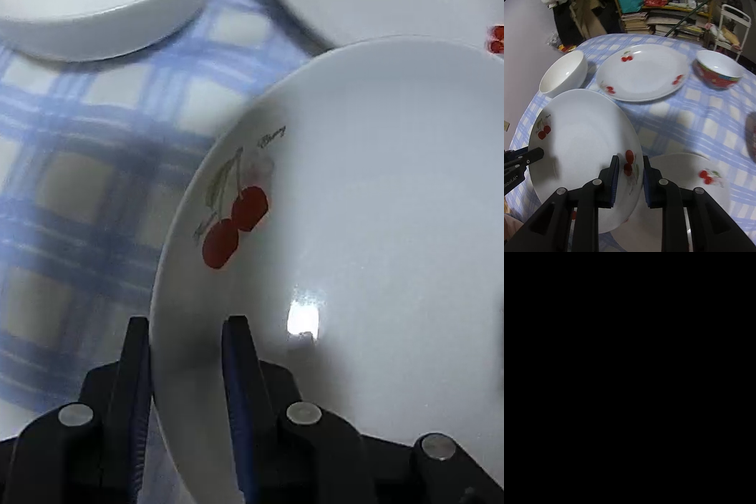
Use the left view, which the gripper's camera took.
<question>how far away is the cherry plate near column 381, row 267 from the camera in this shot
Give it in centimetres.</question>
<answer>Looks like 15.0 cm.</answer>
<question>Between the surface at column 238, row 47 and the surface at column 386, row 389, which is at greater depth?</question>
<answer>The surface at column 238, row 47 is the farther one.</answer>
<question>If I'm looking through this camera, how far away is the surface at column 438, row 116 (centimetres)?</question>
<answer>It's 14.3 cm away.</answer>
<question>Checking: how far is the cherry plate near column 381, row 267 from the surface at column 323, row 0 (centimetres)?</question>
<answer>Straight line: 17.9 cm.</answer>
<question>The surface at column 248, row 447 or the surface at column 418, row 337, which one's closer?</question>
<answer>Pretty sure it's the surface at column 248, row 447.</answer>
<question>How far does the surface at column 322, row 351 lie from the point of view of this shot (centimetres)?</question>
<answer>Somewhere near 14.6 cm.</answer>
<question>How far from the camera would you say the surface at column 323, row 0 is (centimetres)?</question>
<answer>Looks like 23.6 cm.</answer>
